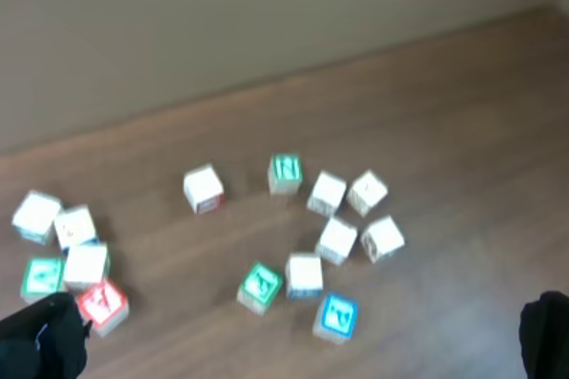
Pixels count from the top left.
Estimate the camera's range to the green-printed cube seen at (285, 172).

Roughly 19.3 inches.

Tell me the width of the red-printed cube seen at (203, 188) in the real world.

1.5 inches or so.

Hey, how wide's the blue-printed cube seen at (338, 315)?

About 1.4 inches across.

